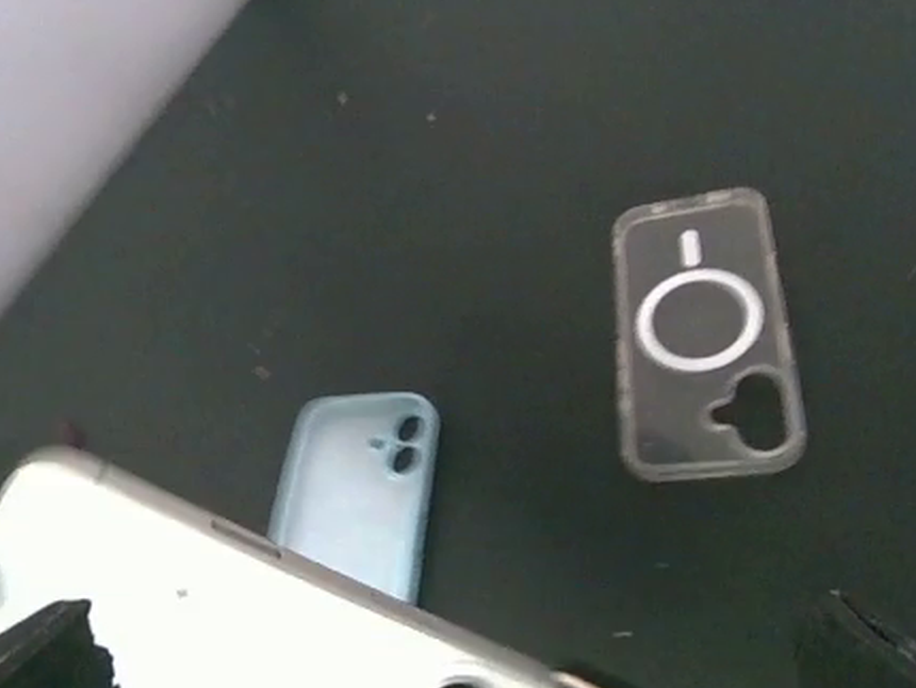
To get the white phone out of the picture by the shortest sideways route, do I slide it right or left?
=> left
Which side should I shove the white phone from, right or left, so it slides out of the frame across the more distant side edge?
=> left
